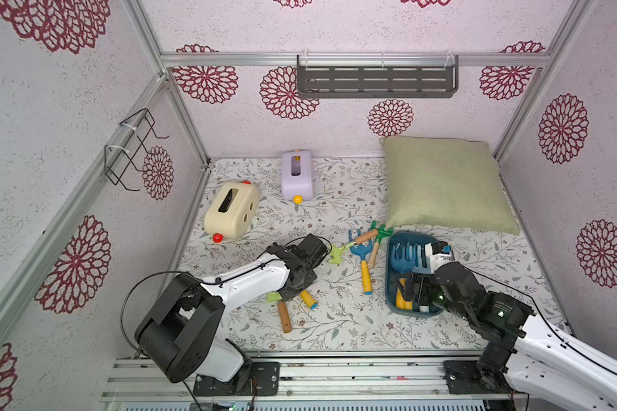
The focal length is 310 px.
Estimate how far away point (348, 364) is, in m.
0.79
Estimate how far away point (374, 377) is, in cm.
76.8
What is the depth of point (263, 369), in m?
0.77
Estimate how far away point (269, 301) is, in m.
0.88
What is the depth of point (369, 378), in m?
0.77
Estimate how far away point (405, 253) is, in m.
0.95
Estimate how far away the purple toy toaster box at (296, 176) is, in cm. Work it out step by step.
Opposite edges: (280, 176), (312, 176)
True size: about 11.0 cm
Apparent size = 312 - 280 = 32 px
Distance from the camera = focal length * true size / apparent size = 310 * 11.0 / 32 = 106.6 cm
